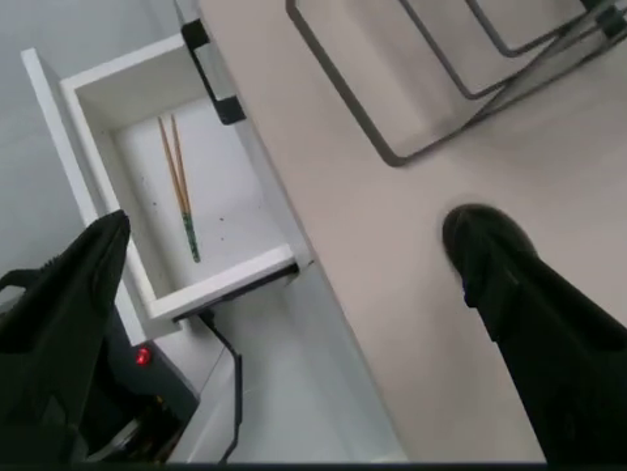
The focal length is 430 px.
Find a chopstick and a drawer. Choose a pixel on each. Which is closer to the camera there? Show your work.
Chopstick: pixel (180, 185), depth ≈ 65.2 cm
Drawer: pixel (105, 104), depth ≈ 58.3 cm
Compare the depths: 58.3 < 65.2
Closer to the camera: drawer
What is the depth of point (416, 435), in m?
0.21
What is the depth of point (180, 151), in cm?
65.7
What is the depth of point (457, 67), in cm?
23.3
